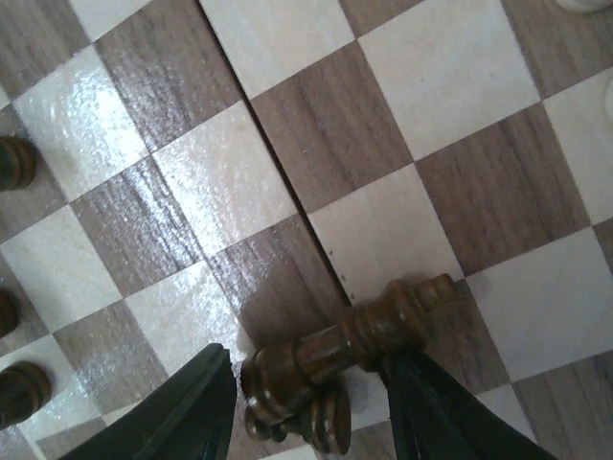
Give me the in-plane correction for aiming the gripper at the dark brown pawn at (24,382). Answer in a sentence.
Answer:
Getting the TCP in line with the dark brown pawn at (24,382) takes 3.5 inches left and 0.8 inches down.
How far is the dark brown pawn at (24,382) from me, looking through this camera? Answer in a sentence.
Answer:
From the lens, the dark brown pawn at (24,382) is about 4.5 inches away.
